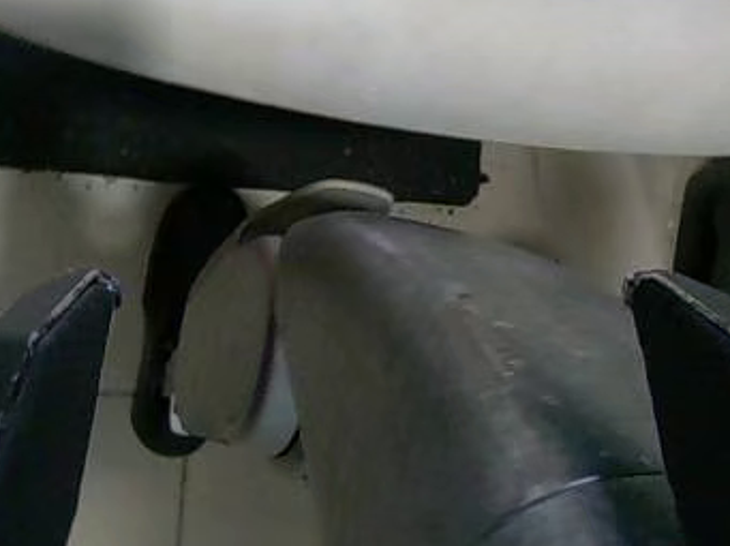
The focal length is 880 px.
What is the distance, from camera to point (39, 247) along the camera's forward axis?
24.22 inches

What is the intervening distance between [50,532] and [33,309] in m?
0.023

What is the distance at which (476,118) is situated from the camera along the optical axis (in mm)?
247

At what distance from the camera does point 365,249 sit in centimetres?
22.9

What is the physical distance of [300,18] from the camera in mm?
213

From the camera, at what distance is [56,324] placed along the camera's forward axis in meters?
0.089

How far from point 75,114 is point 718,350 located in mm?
567

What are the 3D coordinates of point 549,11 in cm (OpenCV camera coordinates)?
(4.9, -7.0, 23.1)

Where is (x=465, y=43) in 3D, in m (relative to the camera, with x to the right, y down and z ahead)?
(0.026, -0.061, 0.228)

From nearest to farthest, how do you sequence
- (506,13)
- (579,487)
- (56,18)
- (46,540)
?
(46,540), (579,487), (56,18), (506,13)

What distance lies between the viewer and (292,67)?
22.2 centimetres

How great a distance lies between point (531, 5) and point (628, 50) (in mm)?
32

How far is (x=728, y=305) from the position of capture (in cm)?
9.9

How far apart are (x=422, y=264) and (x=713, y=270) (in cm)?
64.2

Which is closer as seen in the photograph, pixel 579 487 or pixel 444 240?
pixel 579 487

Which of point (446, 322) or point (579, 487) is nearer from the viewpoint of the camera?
point (579, 487)

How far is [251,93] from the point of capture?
0.754ft

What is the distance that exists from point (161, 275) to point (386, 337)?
0.483 metres

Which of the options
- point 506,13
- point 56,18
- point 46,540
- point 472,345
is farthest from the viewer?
point 506,13

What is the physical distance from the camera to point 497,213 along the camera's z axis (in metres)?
0.729

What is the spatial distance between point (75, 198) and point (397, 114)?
0.435 m

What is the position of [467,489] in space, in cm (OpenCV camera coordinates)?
(1.4, 3.0, 12.7)

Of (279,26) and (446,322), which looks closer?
(446,322)
